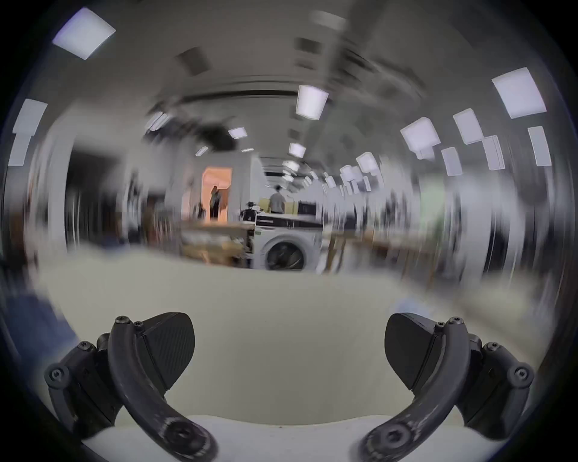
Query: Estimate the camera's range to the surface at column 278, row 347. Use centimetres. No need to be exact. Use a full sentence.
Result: The depth of the surface at column 278, row 347 is 38 centimetres.
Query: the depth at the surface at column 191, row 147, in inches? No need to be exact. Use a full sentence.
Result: The surface at column 191, row 147 is at a depth of 204 inches.
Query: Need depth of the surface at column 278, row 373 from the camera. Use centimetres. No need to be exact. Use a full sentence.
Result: The surface at column 278, row 373 has a depth from the camera of 29 centimetres.
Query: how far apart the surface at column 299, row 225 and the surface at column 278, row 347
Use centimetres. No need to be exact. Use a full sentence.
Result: The real-world distance between the surface at column 299, row 225 and the surface at column 278, row 347 is approximately 113 centimetres.
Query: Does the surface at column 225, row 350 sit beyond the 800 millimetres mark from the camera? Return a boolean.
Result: false
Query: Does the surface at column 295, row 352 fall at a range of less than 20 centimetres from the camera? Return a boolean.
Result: false
